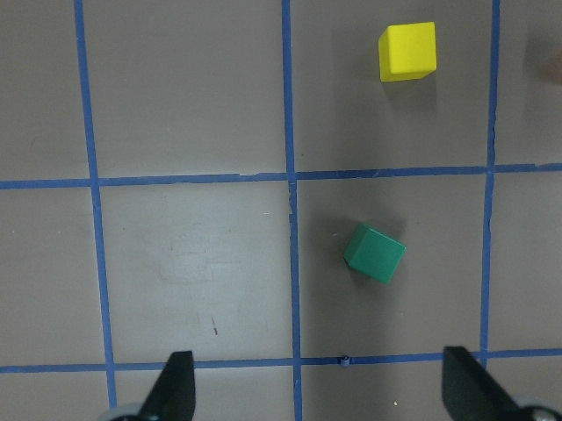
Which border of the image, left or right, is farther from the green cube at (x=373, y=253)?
left
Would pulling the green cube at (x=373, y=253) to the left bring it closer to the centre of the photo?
yes
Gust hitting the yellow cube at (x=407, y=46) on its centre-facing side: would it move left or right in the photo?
right
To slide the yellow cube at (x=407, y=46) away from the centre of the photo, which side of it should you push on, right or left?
left
